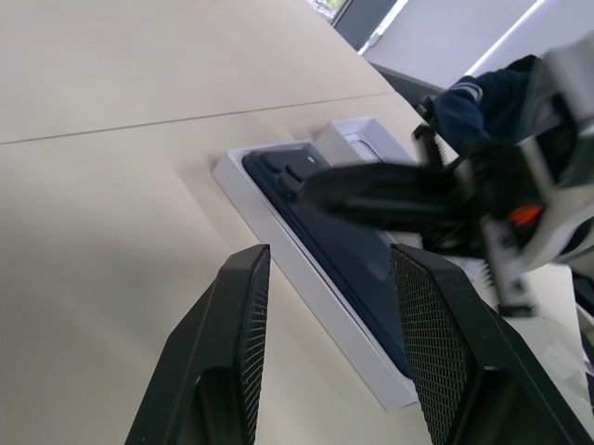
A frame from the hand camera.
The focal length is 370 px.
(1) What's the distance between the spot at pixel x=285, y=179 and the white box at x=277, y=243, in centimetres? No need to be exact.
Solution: 4 centimetres
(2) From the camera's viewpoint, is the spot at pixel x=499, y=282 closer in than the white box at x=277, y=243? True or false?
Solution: true
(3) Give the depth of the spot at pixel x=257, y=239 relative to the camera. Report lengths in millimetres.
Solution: 220 millimetres
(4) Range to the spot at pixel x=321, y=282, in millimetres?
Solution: 201 millimetres
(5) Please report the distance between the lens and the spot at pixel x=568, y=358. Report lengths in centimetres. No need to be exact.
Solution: 37 centimetres
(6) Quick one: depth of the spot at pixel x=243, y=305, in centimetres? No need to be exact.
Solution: 7 centimetres
